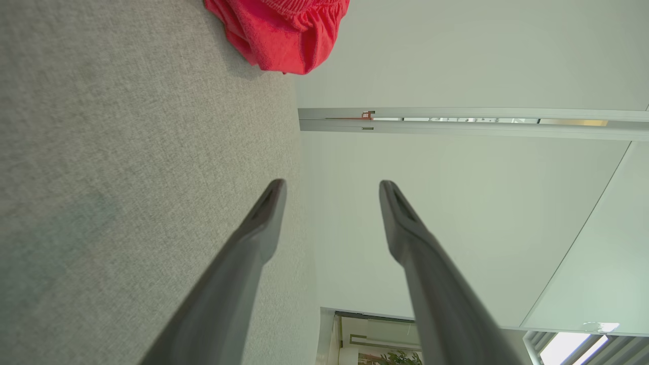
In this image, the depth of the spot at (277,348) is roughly 343 millimeters.
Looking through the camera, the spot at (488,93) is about 651 millimeters away.
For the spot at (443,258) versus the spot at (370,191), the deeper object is the spot at (370,191).
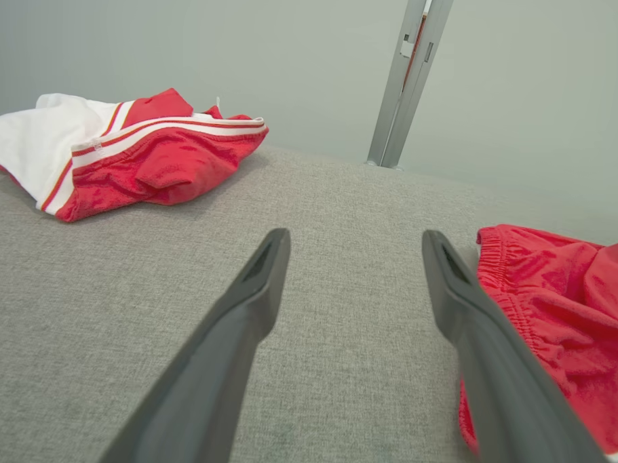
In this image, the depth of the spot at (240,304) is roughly 78 millimeters.
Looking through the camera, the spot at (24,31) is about 653 millimeters away.
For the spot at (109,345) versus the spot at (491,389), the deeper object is the spot at (109,345).
